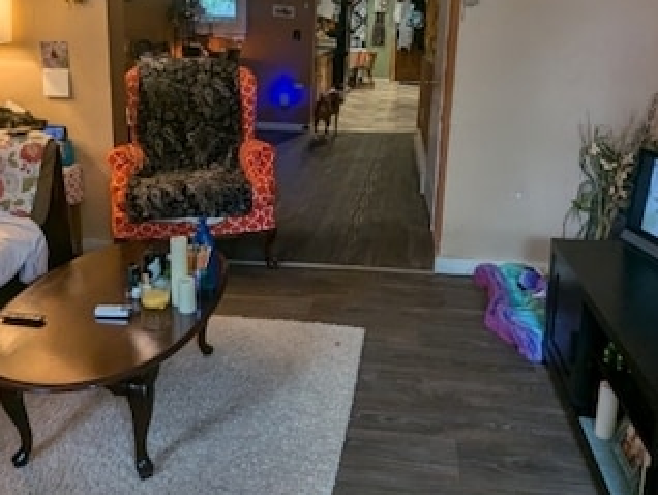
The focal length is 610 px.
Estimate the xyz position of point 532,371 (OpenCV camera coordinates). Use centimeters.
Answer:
(80, 47, 257)

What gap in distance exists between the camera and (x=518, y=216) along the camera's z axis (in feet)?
10.9

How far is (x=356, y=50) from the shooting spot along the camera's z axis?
12282 mm

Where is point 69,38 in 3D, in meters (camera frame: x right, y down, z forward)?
(-1.45, -1.17, 3.19)

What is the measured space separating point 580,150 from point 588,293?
1.32 metres

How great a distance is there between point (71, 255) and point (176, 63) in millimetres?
1305

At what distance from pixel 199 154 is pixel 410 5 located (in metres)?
10.6

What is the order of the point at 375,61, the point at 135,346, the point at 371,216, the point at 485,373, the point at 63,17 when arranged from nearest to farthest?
the point at 135,346 → the point at 485,373 → the point at 63,17 → the point at 371,216 → the point at 375,61

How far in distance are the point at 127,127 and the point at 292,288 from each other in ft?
4.60

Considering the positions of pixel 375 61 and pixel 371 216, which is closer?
pixel 371 216

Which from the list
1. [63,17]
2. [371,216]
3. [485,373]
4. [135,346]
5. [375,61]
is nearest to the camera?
[135,346]

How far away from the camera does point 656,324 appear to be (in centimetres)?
187

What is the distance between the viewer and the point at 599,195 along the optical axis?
2941 mm

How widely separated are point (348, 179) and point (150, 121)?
7.32 ft

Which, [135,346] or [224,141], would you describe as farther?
[224,141]

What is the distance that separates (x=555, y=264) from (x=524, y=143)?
36.2 inches

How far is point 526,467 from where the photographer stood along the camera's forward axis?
2061 millimetres

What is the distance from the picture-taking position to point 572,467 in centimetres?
207

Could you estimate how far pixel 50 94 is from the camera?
331 centimetres

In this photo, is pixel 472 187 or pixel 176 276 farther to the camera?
pixel 472 187

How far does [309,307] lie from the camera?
301 centimetres

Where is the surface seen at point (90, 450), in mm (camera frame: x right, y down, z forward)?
(-769, 632, 2023)

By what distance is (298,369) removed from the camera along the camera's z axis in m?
2.49
